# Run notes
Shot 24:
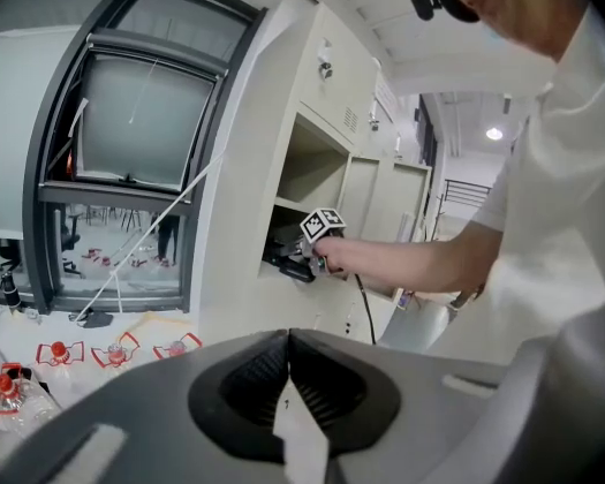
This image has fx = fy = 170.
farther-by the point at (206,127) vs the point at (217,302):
21 cm
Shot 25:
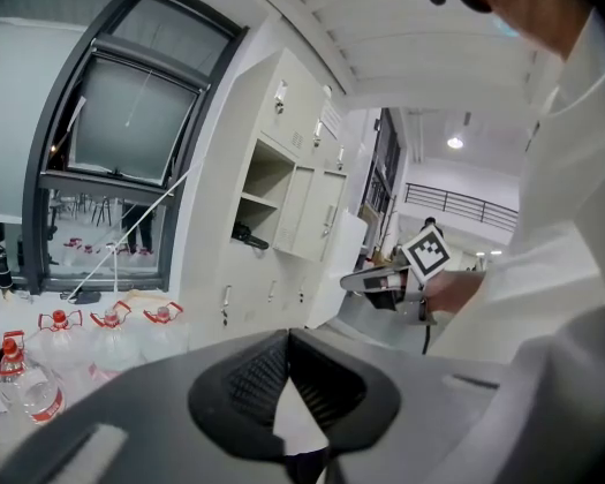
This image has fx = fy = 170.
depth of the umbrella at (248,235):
75 cm
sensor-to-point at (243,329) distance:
81 cm
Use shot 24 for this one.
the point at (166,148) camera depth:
80 cm
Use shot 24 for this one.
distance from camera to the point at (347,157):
56 cm
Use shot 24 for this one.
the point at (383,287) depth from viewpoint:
51 cm
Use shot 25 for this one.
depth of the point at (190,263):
75 cm
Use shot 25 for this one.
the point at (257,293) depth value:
82 cm
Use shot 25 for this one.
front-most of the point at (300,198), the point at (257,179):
the point at (300,198)
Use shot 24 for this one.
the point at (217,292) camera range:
54 cm
